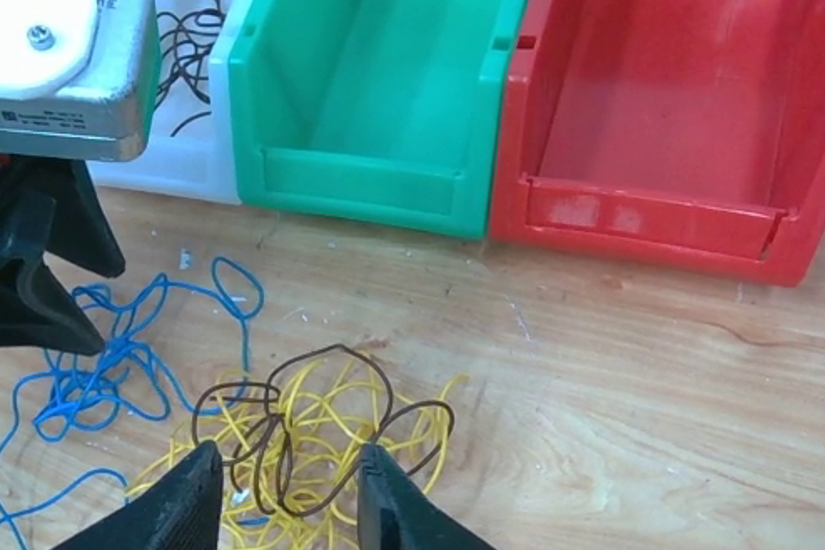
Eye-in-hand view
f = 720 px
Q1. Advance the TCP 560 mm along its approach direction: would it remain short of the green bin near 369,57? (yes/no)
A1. no

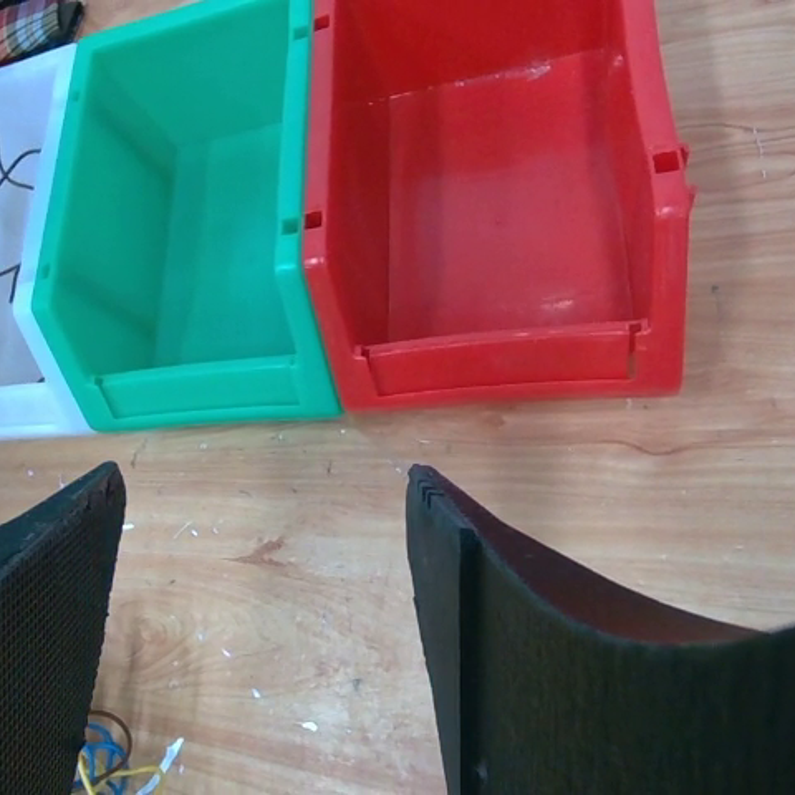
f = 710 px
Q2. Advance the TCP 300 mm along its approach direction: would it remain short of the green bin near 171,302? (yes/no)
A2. no

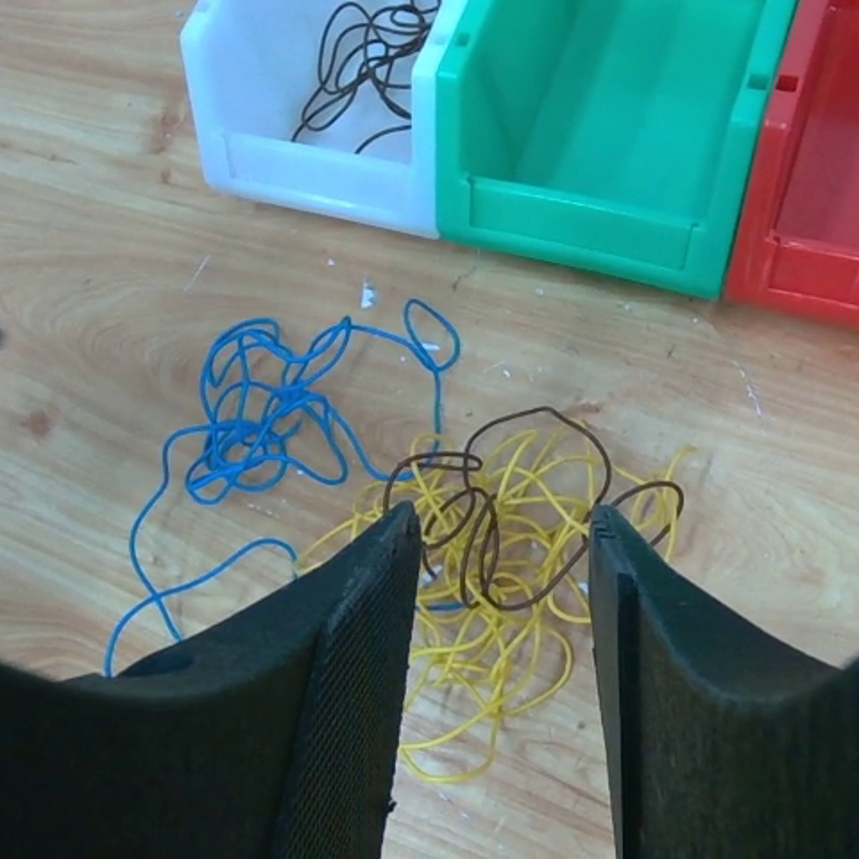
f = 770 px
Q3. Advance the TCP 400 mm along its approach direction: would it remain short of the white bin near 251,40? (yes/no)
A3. no

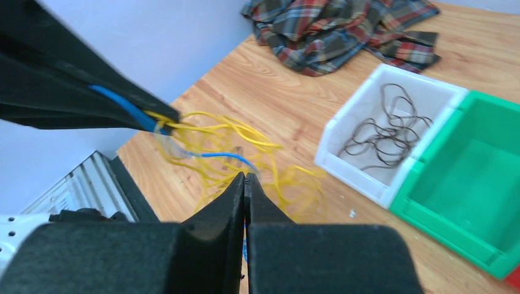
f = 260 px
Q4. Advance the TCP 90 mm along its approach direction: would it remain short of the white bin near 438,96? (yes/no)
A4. yes

